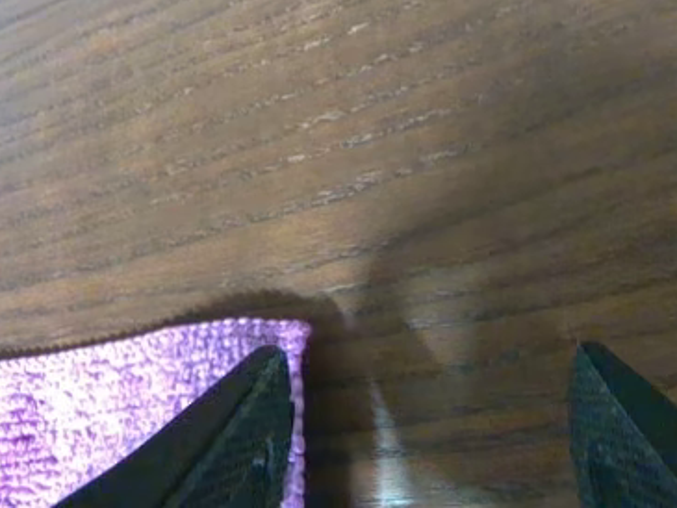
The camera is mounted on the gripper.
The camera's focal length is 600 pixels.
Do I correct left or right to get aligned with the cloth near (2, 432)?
left
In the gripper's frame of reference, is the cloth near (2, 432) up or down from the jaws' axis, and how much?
down 4.0 cm
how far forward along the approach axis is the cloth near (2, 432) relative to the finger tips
approx. 2.7 cm
